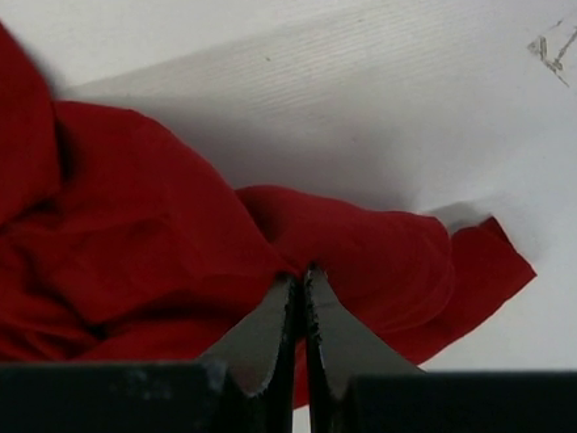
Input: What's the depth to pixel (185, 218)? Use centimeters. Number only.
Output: 26.6
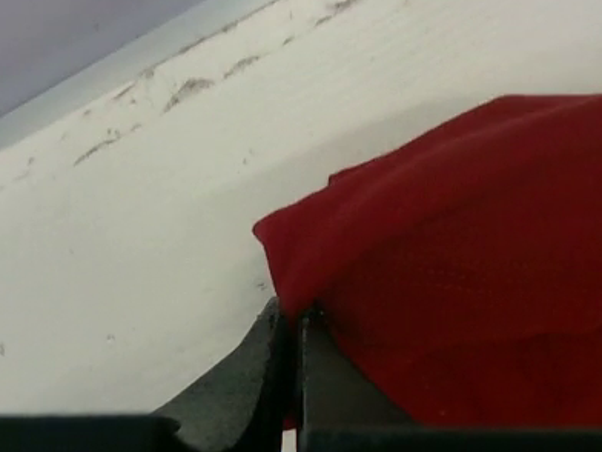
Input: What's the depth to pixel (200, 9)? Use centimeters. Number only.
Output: 24.0
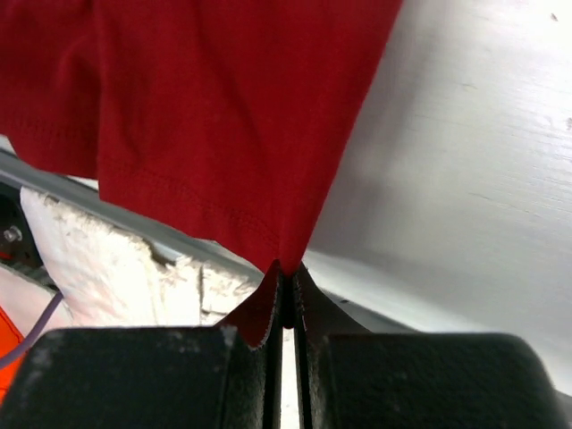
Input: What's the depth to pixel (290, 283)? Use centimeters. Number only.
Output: 12.0
